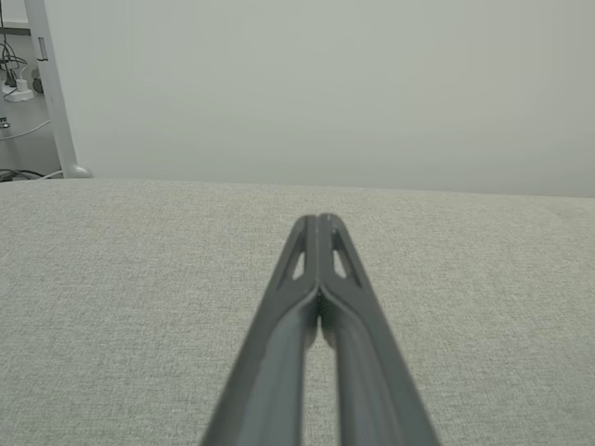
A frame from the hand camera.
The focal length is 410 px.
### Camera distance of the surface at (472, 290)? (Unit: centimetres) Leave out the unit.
32.0

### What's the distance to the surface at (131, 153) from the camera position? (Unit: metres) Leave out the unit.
0.692

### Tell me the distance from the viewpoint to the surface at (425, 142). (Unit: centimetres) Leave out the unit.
68.9

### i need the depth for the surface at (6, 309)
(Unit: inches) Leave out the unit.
10.9

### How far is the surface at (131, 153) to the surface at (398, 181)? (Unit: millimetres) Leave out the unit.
478

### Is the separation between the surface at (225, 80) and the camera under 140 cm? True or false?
true

